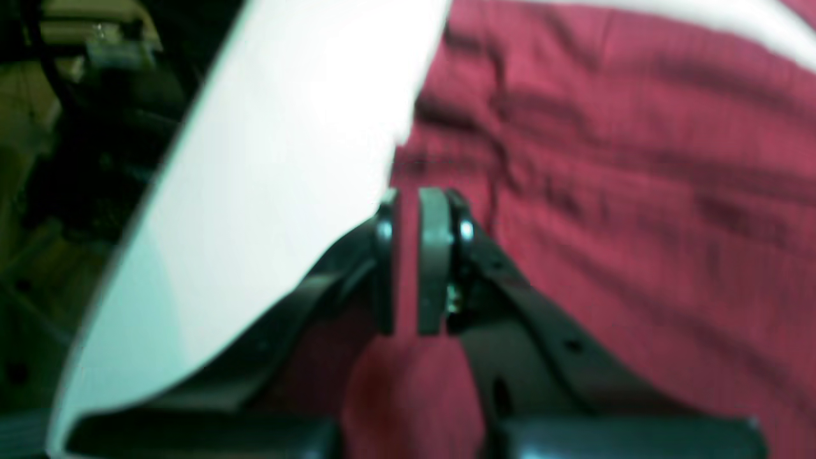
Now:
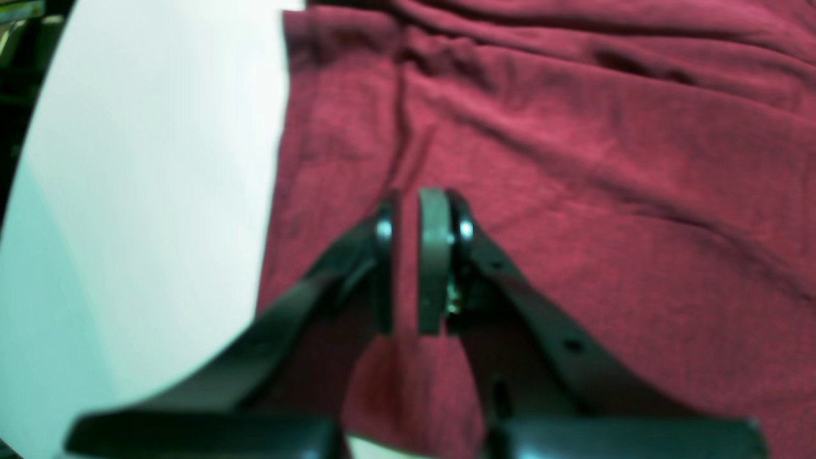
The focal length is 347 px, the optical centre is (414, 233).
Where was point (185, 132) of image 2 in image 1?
[294, 222]
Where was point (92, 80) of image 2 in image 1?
[220, 164]
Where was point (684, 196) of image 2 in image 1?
[775, 355]
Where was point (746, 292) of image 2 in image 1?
out of view
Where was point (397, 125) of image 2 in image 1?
hidden
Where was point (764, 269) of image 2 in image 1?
out of view
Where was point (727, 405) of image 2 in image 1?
out of view
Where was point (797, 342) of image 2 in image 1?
out of view
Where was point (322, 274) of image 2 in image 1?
on the gripper
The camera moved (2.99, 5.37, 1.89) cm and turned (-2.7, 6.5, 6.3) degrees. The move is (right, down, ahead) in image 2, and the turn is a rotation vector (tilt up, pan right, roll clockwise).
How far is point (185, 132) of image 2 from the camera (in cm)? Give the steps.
Same point in image 1: (294, 222)
Lens distortion: small
Corrected for the turn = (294, 222) rotated by (2.7, -6.5, -6.3) degrees = (246, 221)
Parallax in y = 221 - 132 = 89 px
Pixels from centre = 221 - 233 = -12 px
Depth = (focal length * move down - pixels from centre * move ahead) / parallax = (347 * 5.37 - (-12) * 1.89) / 89 = (1863.39 - (-22.68)) / 89 = 1886.07 / 89 = 21.2 cm
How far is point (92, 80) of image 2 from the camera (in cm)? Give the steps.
Same point in image 1: (220, 164)
Lens distortion: small
Corrected for the turn = (220, 164) rotated by (2.7, -6.5, -6.3) degrees = (154, 167)
Parallax in y = 167 - 80 = 87 px
Pixels from centre = 167 - 233 = -66 px
Depth = (focal length * move down - pixels from centre * move ahead) / parallax = (347 * 5.37 - (-66) * 1.89) / 87 = (1863.39 - (-124.74)) / 87 = 1988.13 / 87 = 22.9 cm
